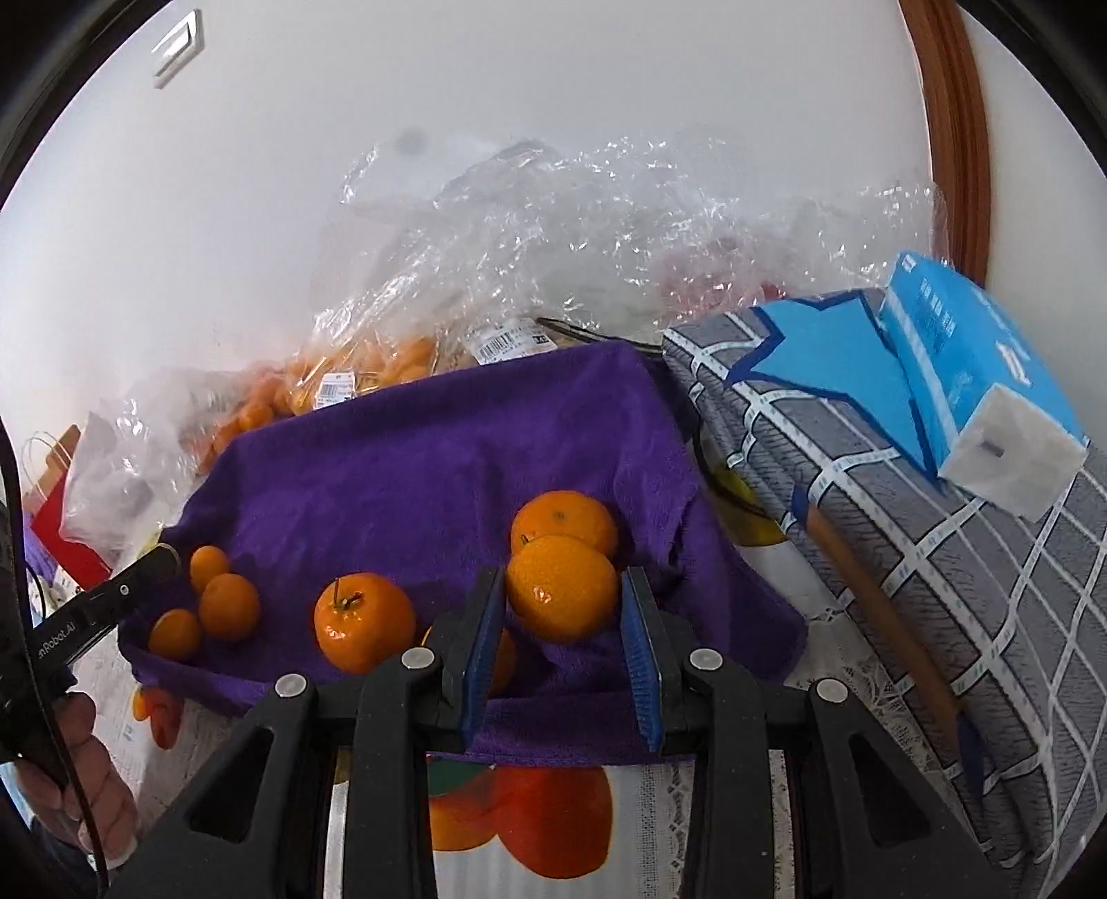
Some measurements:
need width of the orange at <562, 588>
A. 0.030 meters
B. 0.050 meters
A
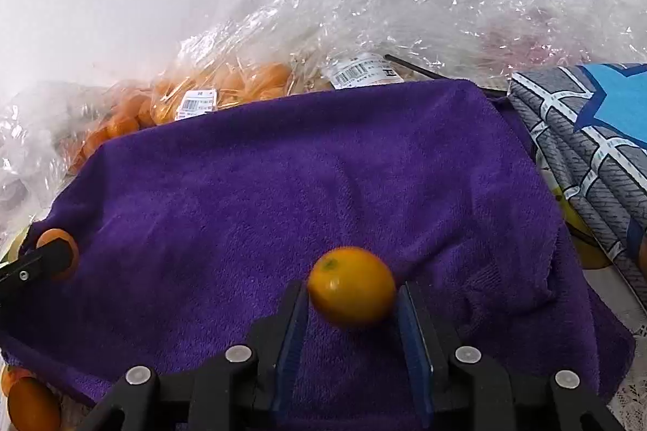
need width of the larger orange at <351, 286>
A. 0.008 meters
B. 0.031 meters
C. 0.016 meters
B
